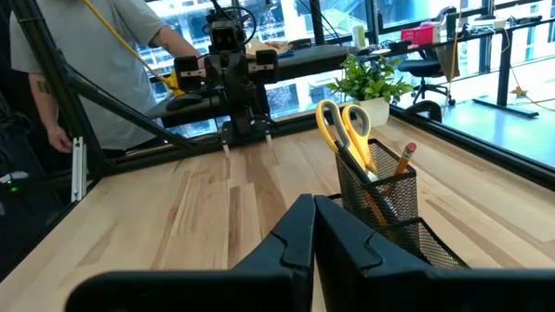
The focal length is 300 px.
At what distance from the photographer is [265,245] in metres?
0.068

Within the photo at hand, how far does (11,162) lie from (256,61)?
0.655m

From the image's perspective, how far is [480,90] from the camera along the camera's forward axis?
330.9cm

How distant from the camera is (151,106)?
108.1cm

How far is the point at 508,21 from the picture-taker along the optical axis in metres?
2.427

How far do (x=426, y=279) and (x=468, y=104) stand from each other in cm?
373.1

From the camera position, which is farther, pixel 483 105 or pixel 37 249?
pixel 483 105

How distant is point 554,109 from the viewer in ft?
8.375

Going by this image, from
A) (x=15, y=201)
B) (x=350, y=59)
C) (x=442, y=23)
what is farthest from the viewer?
(x=442, y=23)

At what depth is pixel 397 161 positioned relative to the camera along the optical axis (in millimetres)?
310

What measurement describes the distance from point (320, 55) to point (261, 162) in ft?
1.928

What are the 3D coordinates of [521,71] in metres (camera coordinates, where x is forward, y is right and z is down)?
(3.405, 2.870, -0.988)

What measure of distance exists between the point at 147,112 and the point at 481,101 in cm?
337.8

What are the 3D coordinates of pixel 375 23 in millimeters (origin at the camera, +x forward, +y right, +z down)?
(3467, 1142, -1547)

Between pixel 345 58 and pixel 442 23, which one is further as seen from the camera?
pixel 442 23

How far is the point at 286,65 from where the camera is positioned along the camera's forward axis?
102.7cm

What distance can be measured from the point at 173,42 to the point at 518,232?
1.001m

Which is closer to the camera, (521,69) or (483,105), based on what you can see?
(483,105)

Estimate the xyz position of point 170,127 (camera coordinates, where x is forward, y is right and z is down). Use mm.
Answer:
(1051, -367, -98)

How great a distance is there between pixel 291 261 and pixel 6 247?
699 millimetres

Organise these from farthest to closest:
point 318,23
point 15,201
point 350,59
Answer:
point 318,23 > point 15,201 > point 350,59

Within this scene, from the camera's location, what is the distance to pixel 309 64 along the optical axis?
40.59 inches

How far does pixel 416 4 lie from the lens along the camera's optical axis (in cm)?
348.5
